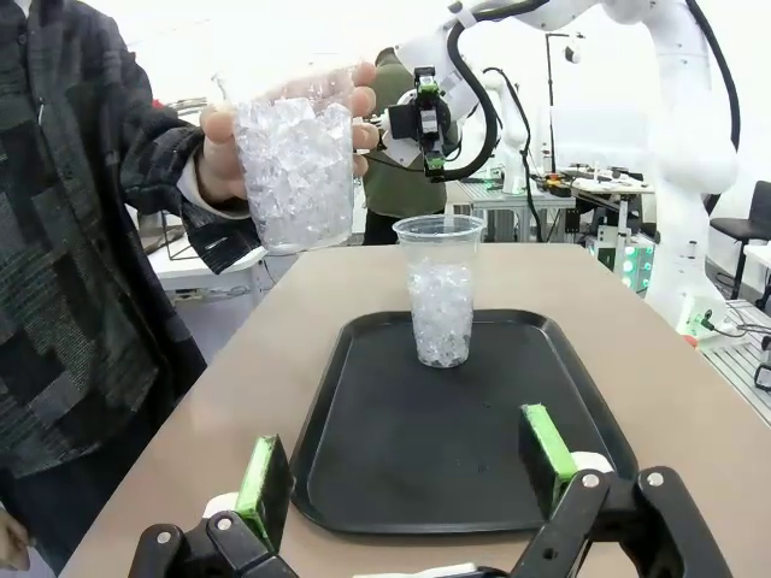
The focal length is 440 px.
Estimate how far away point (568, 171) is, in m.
2.47
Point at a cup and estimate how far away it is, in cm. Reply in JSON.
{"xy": [440, 243], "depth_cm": 39.1}
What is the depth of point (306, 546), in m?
0.26
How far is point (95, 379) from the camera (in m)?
0.35
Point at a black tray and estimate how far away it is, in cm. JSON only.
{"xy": [405, 450], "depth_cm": 34.1}
